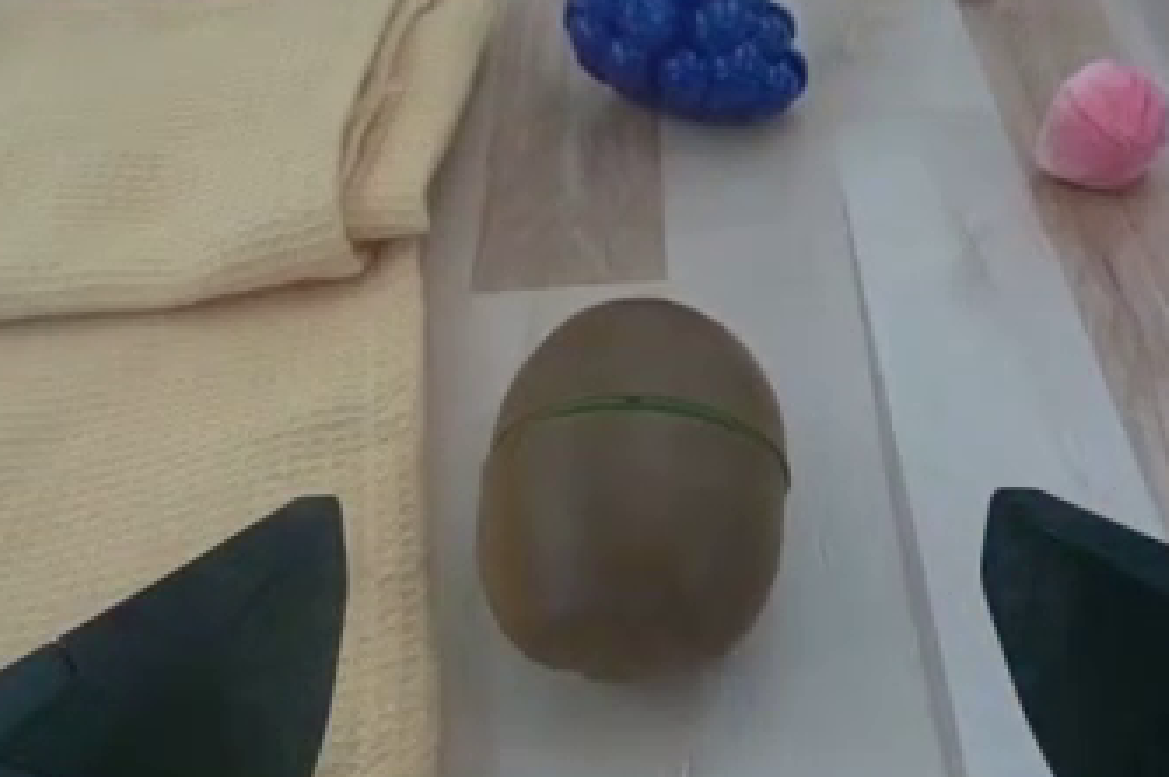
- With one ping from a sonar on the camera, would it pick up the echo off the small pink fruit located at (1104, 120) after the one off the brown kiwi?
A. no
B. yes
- B
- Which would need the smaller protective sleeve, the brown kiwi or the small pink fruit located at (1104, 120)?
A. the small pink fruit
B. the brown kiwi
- A
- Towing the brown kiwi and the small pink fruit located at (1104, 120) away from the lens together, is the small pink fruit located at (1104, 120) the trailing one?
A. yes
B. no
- B
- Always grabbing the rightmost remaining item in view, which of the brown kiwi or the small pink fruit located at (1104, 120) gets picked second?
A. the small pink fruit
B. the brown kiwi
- B
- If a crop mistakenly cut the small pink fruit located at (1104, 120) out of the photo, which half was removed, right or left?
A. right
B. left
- A
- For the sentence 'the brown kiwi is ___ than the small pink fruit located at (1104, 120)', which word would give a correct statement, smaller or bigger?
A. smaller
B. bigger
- B
